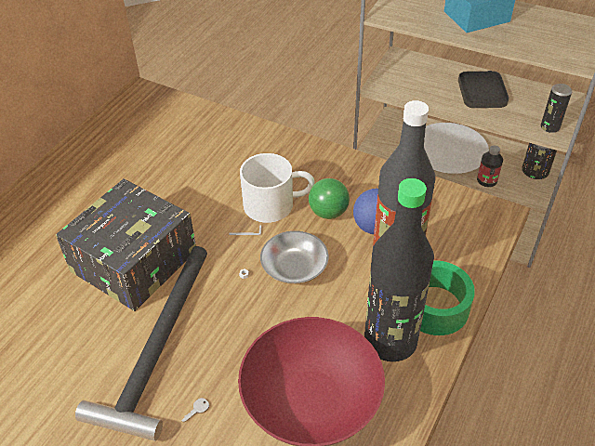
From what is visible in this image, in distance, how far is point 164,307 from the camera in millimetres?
1035

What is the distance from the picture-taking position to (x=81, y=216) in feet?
3.503

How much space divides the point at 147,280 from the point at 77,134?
0.426m

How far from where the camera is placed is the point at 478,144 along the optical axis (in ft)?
7.501

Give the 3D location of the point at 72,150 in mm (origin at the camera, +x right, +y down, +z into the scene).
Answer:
(-410, -132, 1301)

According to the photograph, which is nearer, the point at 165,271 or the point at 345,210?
the point at 165,271

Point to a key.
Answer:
(197, 409)

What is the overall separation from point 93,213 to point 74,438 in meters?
0.330

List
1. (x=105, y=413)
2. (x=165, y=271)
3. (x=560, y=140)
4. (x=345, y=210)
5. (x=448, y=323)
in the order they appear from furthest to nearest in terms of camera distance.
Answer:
(x=560, y=140) → (x=345, y=210) → (x=165, y=271) → (x=448, y=323) → (x=105, y=413)

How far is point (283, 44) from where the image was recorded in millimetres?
3160

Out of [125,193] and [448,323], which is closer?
[448,323]

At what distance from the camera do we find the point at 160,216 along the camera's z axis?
1.064 m

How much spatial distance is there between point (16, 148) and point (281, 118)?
1660 millimetres

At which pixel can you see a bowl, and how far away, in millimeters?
[294, 256], 1116 millimeters

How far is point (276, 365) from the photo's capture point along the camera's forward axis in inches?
38.28

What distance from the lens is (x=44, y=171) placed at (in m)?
1.265

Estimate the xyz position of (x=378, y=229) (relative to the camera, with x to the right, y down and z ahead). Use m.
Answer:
(0.118, 0.009, 1.030)

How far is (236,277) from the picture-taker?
3.593ft

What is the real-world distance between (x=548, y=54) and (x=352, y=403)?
1234 millimetres
